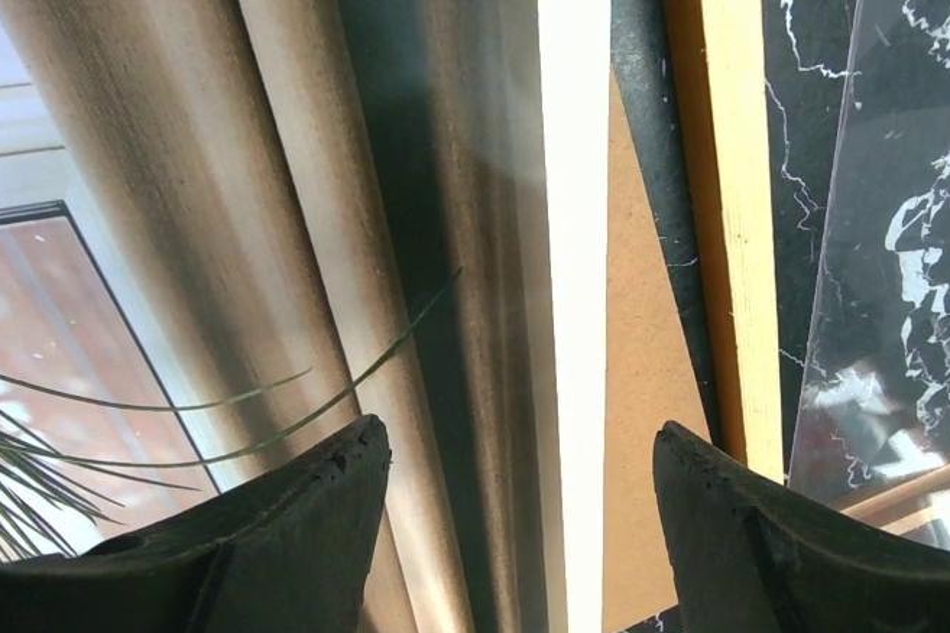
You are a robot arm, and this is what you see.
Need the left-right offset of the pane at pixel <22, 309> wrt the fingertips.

5in left

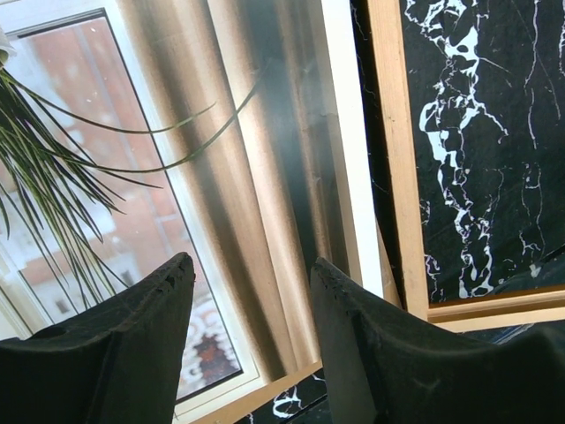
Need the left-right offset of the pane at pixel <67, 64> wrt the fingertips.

4in left

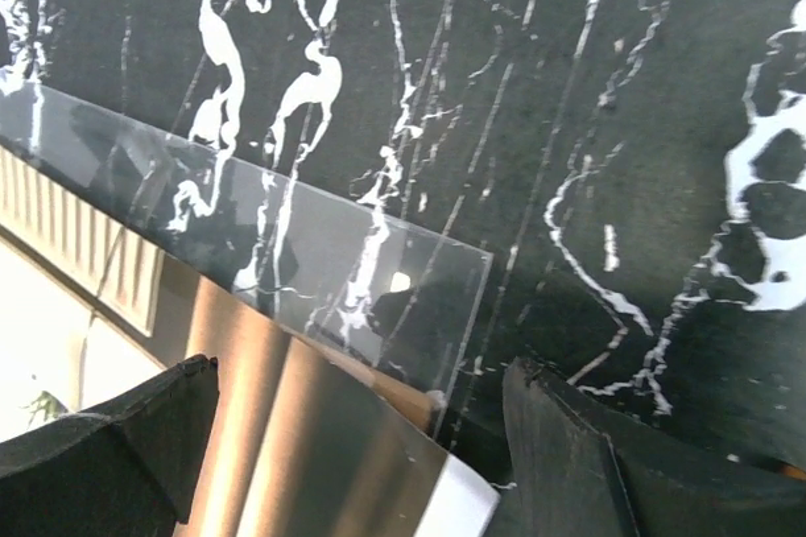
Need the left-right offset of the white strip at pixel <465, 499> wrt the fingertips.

1in right

